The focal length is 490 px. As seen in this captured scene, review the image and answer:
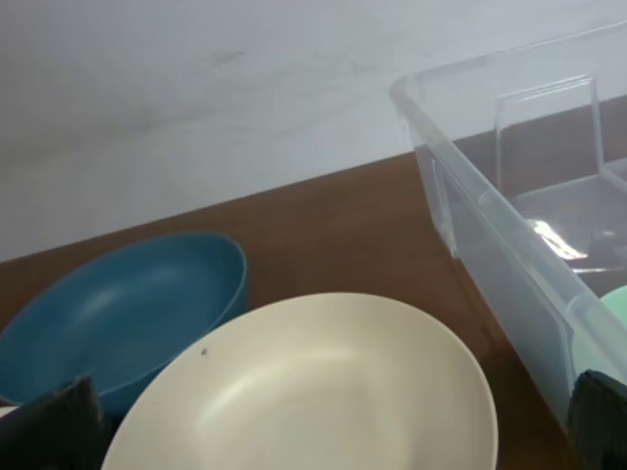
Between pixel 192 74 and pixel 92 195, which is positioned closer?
pixel 192 74

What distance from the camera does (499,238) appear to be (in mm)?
202

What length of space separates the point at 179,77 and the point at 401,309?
392 millimetres

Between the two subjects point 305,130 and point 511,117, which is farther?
point 305,130

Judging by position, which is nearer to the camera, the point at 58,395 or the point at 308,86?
the point at 58,395

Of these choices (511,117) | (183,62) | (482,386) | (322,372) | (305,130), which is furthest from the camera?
(305,130)

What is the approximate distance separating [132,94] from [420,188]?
33.7 centimetres

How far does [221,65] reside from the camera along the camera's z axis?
0.549m

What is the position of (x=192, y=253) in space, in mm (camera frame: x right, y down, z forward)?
(-112, 17, 468)

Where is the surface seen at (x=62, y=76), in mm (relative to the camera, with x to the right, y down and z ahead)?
(-270, -171, 540)

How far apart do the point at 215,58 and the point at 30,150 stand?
0.238 metres

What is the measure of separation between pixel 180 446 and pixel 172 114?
0.391 m

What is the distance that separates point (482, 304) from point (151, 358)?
0.263m

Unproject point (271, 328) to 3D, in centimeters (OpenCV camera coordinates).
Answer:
(-2.8, 6.3, 33.3)

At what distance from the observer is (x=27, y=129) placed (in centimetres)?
56.5

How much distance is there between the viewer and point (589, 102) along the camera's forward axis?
1.404 feet

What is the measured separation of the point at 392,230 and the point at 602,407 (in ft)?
1.294

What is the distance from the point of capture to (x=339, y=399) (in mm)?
312

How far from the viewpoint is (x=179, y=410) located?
0.991ft

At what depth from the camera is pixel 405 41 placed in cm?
55.4

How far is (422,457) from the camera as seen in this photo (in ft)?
0.859

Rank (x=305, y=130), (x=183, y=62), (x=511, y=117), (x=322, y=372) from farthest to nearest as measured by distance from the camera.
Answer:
(x=305, y=130) → (x=183, y=62) → (x=511, y=117) → (x=322, y=372)

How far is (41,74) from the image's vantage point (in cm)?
53.8
